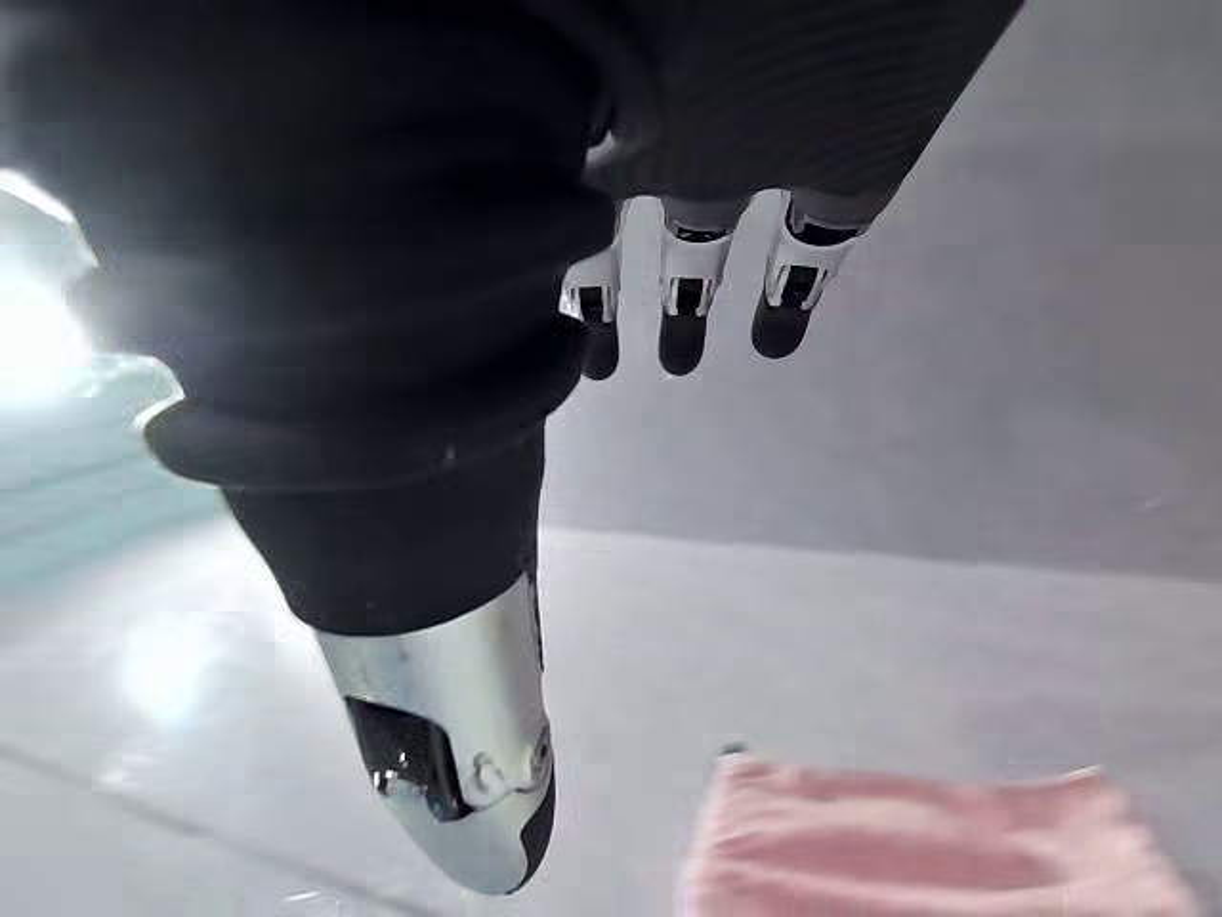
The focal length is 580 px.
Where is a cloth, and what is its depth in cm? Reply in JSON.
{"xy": [791, 841], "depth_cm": 53.6}
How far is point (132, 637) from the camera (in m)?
1.119
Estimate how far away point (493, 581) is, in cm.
6.3
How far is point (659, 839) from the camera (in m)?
0.558
